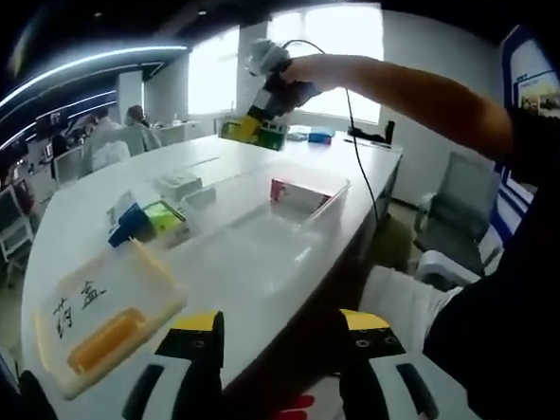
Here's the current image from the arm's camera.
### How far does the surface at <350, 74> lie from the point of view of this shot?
~24.3 centimeters.

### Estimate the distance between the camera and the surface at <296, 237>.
~30.1 centimeters.

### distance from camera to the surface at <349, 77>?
~24.7 centimeters.

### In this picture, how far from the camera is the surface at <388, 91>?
~23.0 centimeters.

